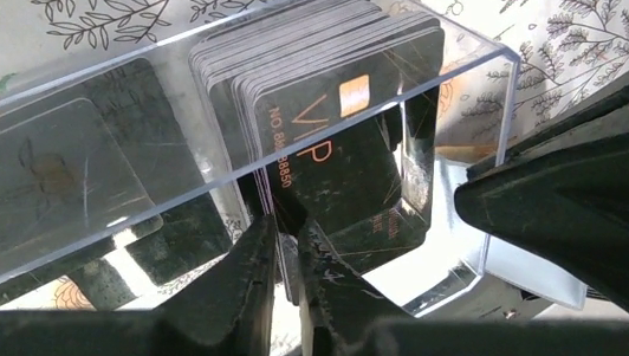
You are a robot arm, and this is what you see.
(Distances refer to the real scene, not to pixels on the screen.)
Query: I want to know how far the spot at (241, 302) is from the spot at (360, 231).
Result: 8.1 centimeters
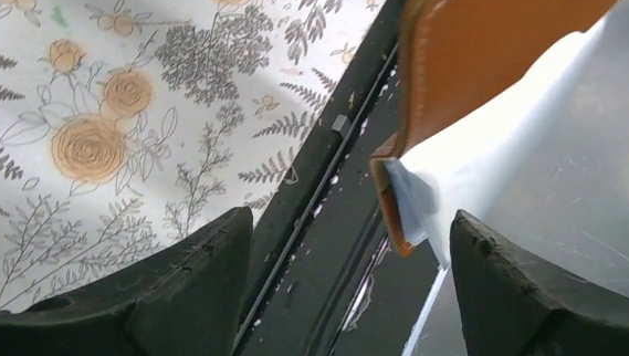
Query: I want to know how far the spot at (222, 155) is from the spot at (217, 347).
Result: 22.2 centimeters
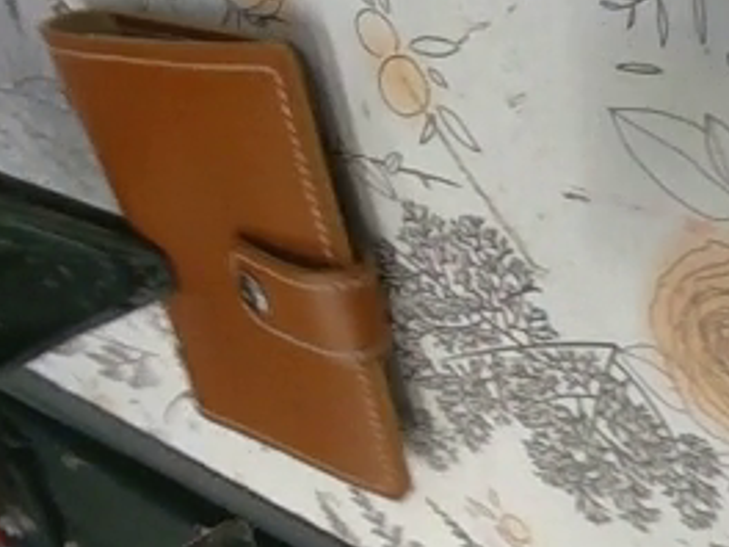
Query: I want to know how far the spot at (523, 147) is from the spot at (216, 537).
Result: 9.5 centimeters
